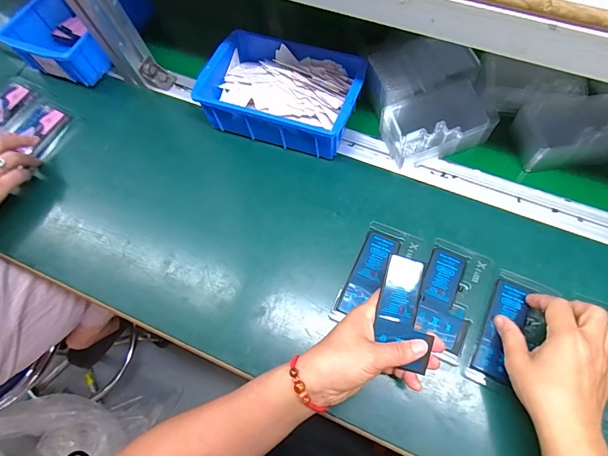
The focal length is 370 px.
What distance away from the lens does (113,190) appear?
51.6 cm

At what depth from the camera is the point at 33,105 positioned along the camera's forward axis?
0.582 metres

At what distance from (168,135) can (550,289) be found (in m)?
0.539

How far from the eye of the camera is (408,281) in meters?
0.355

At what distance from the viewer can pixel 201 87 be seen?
0.494 m

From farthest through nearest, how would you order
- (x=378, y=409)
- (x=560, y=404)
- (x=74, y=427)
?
1. (x=74, y=427)
2. (x=378, y=409)
3. (x=560, y=404)

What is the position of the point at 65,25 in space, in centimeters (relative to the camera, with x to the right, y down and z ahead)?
(-37.9, -32.5, 62.2)

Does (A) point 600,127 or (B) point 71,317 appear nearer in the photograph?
(A) point 600,127

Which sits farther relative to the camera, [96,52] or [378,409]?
[96,52]

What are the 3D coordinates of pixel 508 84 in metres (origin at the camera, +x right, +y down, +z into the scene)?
(0.268, -0.187, 0.460)

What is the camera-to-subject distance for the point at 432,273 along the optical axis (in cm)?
41.4

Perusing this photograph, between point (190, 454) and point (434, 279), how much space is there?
297 mm

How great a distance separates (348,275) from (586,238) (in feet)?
0.969

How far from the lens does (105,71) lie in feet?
1.969

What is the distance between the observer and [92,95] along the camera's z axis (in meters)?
0.589

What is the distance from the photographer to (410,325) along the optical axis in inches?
13.74

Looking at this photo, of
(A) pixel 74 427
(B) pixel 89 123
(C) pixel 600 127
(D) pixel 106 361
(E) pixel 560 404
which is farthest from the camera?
(D) pixel 106 361

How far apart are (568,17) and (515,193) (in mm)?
232

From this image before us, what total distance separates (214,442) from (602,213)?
503mm

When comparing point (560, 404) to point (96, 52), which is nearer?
point (560, 404)

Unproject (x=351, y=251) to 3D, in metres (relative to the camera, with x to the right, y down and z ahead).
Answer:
(0.058, 0.029, 0.437)

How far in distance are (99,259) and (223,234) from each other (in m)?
0.155

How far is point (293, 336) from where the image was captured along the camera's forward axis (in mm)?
415
